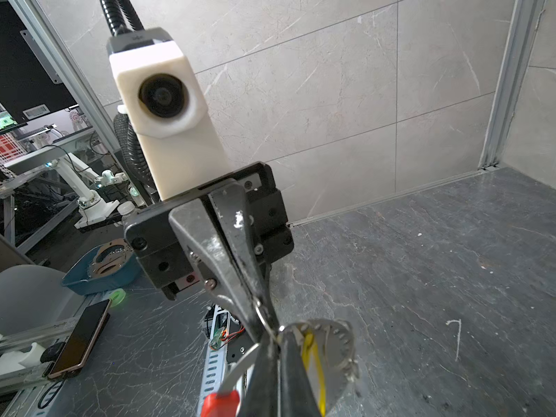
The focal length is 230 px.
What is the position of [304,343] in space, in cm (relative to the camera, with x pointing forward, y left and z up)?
(10.9, -1.2, -5.9)

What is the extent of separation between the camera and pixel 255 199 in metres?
0.171

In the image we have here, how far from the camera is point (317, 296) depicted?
0.505 metres

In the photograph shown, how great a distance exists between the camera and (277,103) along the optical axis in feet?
2.010

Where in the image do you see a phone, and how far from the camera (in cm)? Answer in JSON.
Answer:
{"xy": [80, 337], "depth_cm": 56.4}

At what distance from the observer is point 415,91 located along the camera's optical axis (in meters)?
0.619

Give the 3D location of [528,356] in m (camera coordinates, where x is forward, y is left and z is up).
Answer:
(0.335, -0.364, -0.200)

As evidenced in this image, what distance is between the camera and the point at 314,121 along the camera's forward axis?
642 millimetres

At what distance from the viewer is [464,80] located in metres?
0.611

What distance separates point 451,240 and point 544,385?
0.261 m

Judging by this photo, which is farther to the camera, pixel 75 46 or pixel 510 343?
pixel 75 46

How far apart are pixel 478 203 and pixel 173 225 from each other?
2.351ft

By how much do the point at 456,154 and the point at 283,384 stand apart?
875mm

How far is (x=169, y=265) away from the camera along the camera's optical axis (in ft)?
0.509

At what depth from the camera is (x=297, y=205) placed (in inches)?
30.42

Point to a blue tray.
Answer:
[80,280]

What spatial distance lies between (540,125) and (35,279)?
5.300ft

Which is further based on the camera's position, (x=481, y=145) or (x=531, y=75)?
(x=481, y=145)

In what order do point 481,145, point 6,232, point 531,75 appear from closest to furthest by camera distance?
point 531,75, point 481,145, point 6,232
